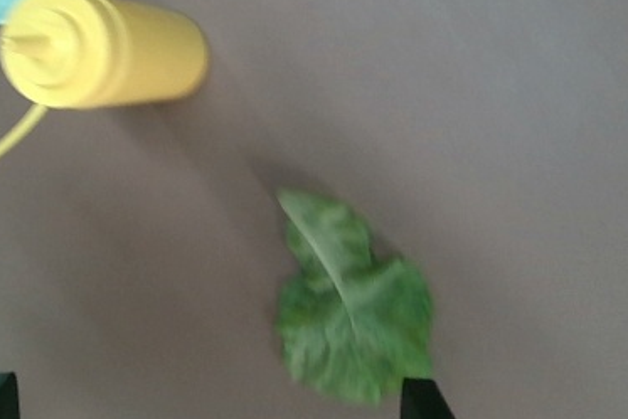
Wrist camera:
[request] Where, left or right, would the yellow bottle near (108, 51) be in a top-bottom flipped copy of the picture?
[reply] left
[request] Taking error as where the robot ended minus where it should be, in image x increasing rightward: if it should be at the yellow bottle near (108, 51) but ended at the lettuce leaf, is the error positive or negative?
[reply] positive
